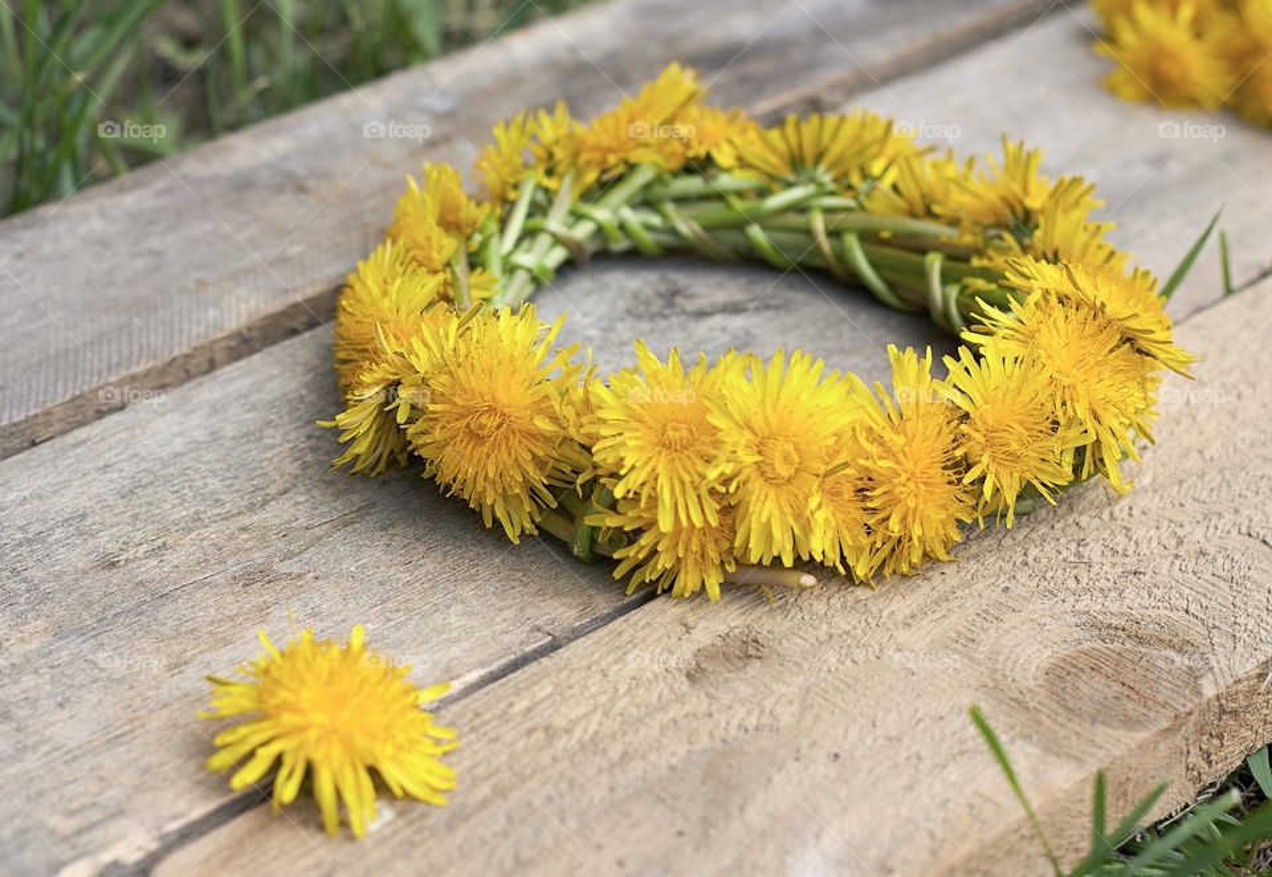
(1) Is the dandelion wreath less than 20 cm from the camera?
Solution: Nope
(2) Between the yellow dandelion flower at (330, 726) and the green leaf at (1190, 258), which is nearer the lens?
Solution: yellow dandelion flower
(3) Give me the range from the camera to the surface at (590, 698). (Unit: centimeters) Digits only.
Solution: 44.5
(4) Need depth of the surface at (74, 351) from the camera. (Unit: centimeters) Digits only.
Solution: 54.3
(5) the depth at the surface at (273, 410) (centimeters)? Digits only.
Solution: 52.7
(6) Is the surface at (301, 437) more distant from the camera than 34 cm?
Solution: Yep
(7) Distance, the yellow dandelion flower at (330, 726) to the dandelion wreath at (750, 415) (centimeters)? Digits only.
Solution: 10.3
